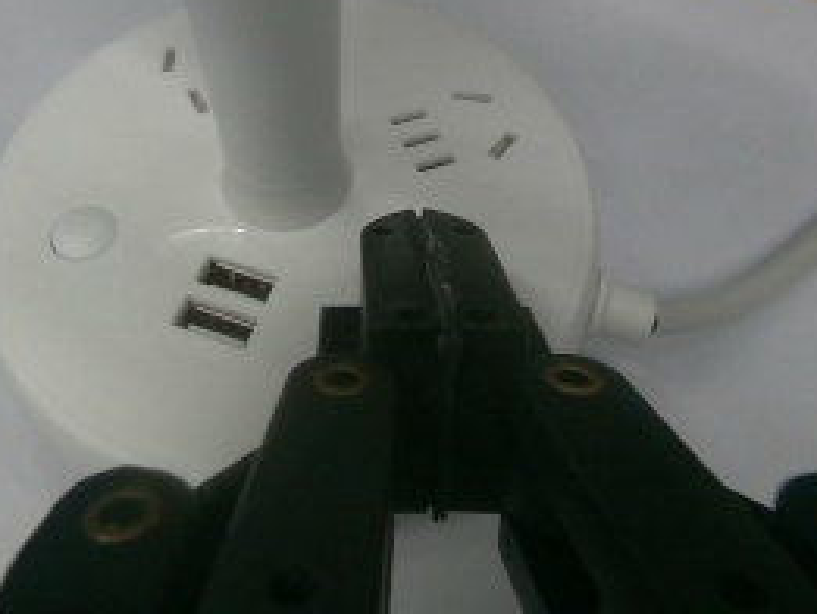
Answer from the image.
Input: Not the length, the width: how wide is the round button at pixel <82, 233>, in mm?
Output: 12 mm
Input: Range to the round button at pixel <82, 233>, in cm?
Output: The camera is 12.3 cm from the round button at pixel <82, 233>.
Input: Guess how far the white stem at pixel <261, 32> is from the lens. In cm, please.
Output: Its depth is about 9.1 cm.
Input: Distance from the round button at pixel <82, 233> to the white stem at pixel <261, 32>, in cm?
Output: It's about 5.5 cm.
